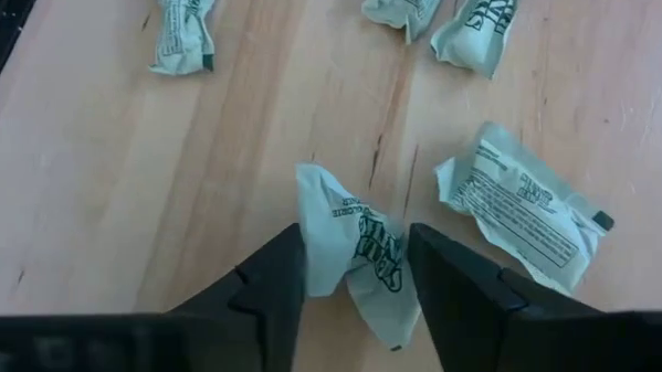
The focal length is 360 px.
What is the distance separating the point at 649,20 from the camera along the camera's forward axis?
0.130 metres

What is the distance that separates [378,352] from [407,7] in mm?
111

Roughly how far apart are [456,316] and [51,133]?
0.135 meters

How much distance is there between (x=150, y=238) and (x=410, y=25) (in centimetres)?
11.0

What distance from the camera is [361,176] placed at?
116 millimetres

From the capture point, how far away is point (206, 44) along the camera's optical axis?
0.119 meters

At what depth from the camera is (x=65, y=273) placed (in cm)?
10.9

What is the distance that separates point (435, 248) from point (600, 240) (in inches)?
2.46

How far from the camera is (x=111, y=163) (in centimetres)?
11.6

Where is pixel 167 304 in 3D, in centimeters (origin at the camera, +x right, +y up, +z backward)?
(-4.8, -3.5, -10.7)

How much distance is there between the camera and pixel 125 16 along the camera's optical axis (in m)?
0.129

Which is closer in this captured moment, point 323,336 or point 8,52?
point 323,336

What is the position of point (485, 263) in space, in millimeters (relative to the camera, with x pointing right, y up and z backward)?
(34, -17, -80)

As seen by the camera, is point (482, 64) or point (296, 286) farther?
point (482, 64)

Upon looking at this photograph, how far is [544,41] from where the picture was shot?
0.127m

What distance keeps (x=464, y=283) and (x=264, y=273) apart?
41mm

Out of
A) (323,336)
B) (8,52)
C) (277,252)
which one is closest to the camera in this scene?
(277,252)

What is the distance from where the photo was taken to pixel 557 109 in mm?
121

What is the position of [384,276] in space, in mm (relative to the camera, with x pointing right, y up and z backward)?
(15, -25, -99)

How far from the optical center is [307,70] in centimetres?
12.4

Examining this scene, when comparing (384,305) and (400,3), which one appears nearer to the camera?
(384,305)

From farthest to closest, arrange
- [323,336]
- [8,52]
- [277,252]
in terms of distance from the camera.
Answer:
[8,52]
[323,336]
[277,252]

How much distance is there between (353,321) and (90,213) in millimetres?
88
